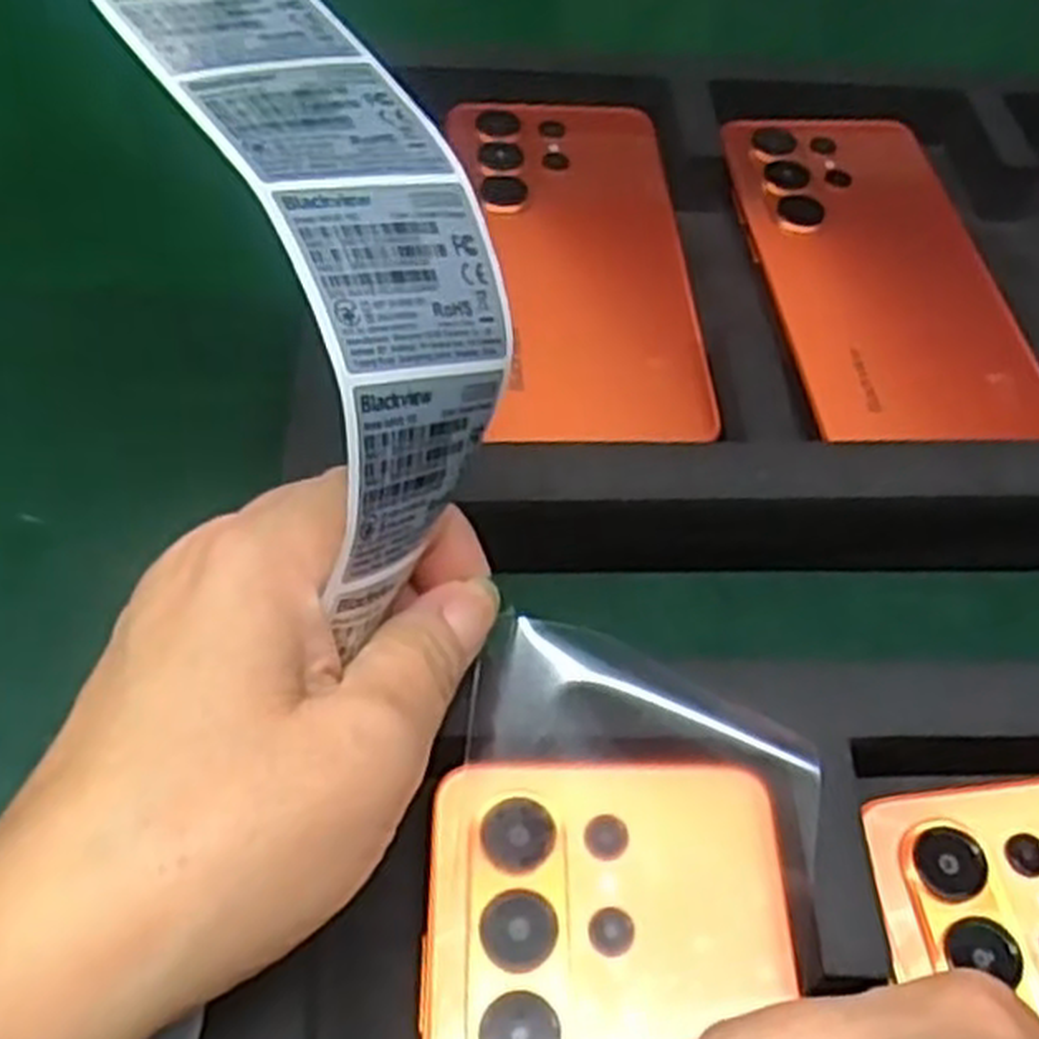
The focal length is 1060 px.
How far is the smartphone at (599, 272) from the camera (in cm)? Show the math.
Opposite edges: (560, 104), (603, 442)
Actual size parallel to the image plane ~ 11.1 cm
Apparent size = sqrt((603 - 560)**2 + (442 - 104)**2) = 341 px
Depth = focal length * actual size / apparent size = 1060 * 11.1 / 341 = 34.5 cm
